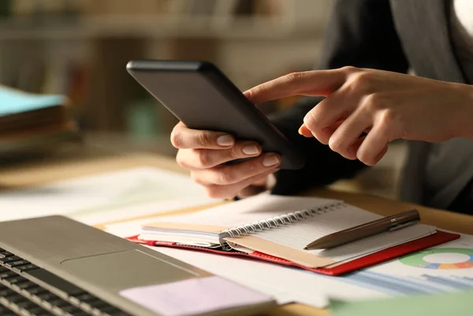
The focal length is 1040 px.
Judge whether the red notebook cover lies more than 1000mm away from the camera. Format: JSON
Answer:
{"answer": false}
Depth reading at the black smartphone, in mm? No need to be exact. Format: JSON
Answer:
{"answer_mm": 698}
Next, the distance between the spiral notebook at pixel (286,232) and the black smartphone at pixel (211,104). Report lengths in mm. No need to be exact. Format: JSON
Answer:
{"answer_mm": 101}
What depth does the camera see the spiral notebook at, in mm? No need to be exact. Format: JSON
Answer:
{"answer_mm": 708}
